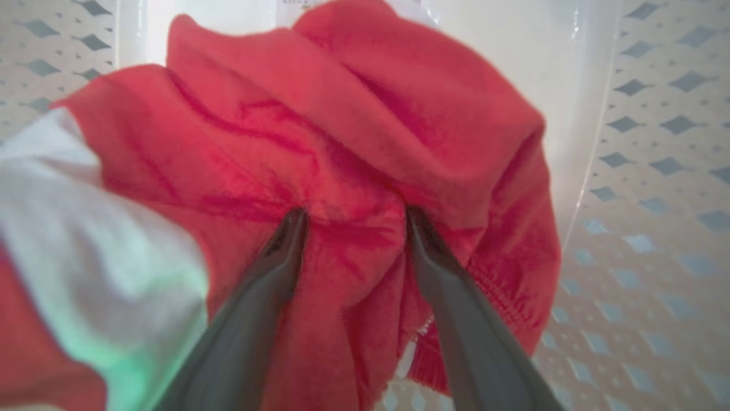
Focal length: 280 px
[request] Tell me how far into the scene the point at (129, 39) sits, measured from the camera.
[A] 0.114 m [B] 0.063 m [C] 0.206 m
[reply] [A]
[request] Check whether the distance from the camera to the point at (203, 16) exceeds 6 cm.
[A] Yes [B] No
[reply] [A]
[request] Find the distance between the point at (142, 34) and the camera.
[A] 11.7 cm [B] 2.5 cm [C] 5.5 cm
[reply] [A]
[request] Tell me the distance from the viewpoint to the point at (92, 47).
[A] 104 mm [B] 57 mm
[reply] [A]
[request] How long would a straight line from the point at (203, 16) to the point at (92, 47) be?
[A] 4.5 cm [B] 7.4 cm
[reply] [A]
